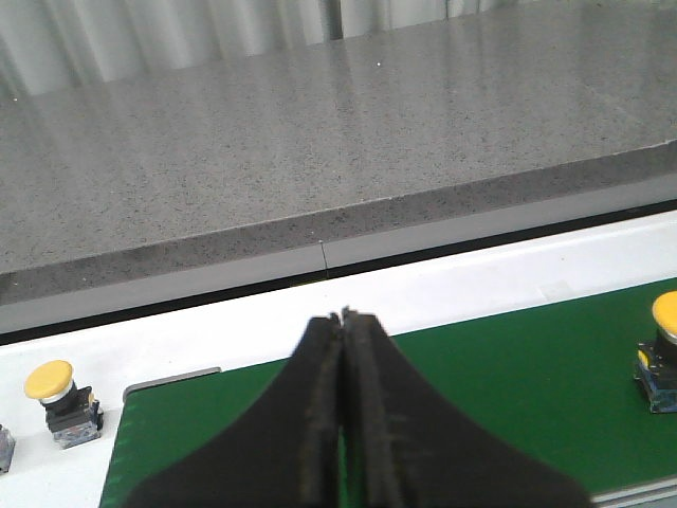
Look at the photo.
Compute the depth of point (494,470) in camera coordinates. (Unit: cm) The depth is 6.3 centimeters.
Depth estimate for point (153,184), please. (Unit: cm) Depth: 64.8 centimeters.
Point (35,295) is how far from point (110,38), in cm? The distance is about 64.4 centimeters.
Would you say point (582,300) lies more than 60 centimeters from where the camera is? No
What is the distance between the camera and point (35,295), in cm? It's 55.9 centimeters away.
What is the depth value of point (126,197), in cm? It's about 63.3 centimeters away.
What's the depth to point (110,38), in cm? 101.3 centimeters from the camera.
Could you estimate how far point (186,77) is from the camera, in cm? Estimated at 100.1 centimeters.
